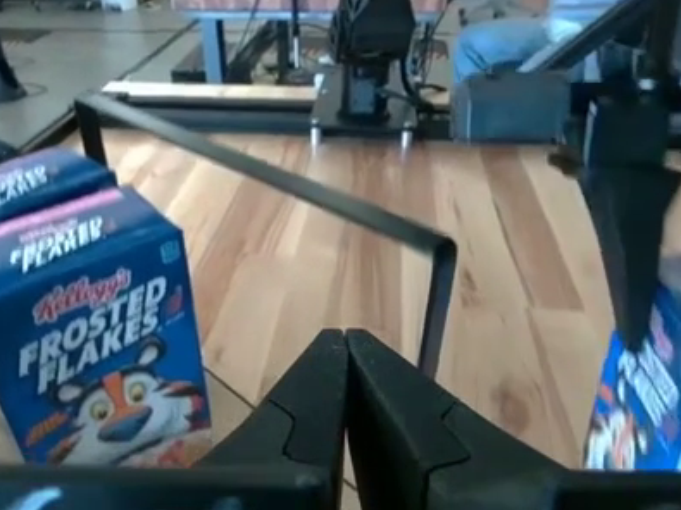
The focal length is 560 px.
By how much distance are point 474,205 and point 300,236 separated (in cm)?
17.4

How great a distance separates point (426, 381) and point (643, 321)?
5.85 inches

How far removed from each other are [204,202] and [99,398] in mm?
370

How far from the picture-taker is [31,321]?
0.530ft

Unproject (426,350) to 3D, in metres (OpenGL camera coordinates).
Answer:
(0.026, -0.029, -0.170)

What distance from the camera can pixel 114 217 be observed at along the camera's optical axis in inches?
7.18

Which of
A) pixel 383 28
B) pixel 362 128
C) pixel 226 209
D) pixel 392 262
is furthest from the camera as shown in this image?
pixel 362 128

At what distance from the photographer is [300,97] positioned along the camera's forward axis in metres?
0.771

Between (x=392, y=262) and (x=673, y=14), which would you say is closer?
(x=673, y=14)

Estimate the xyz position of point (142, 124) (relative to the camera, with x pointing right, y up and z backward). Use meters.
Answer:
(-0.083, 0.054, -0.228)

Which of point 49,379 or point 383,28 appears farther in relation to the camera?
point 383,28

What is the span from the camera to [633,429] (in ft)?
0.664

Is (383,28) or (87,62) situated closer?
(383,28)

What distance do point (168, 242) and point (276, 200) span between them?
36.8 centimetres

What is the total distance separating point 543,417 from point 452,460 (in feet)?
0.997

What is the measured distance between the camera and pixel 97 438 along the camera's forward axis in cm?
20.0

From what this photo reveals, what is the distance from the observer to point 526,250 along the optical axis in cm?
48.3

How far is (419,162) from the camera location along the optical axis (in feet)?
2.043

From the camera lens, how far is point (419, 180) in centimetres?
59.0

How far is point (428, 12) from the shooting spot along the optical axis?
5.392ft

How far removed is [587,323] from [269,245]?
253mm

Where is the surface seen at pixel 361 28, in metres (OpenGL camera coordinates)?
(0.021, 0.237, -0.588)

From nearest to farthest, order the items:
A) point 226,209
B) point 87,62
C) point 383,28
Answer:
point 226,209, point 383,28, point 87,62
